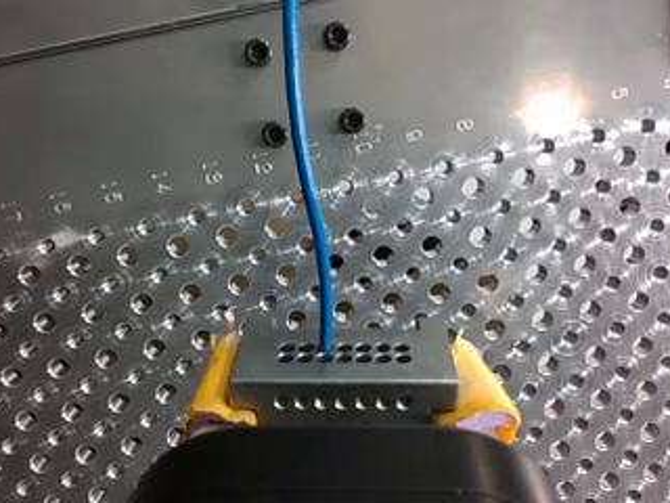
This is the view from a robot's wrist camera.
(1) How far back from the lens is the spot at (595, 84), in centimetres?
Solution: 24.5 centimetres
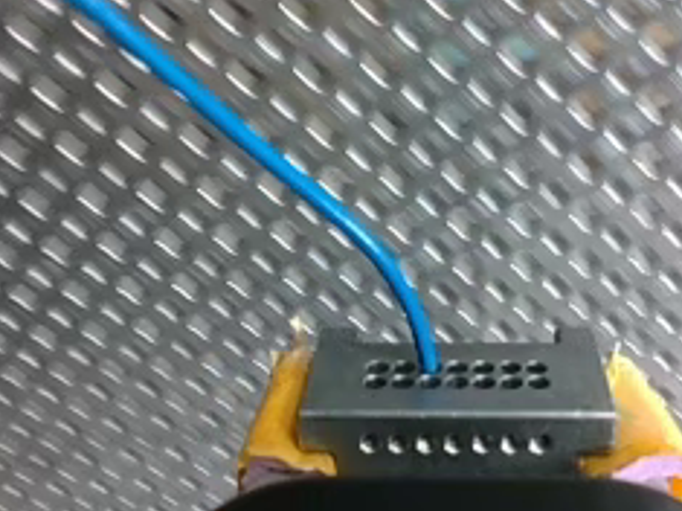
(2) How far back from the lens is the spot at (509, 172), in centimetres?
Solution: 27.4 centimetres
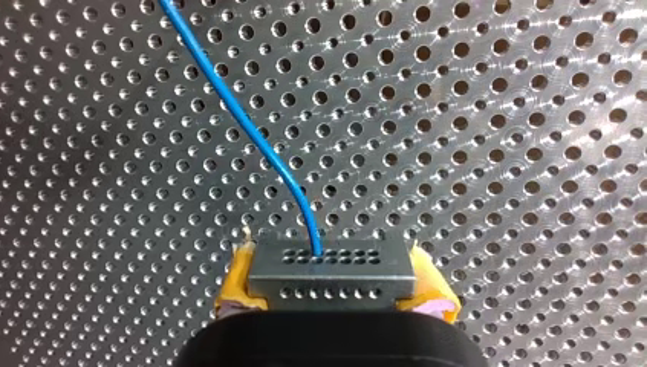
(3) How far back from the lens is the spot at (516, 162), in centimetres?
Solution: 26.6 centimetres
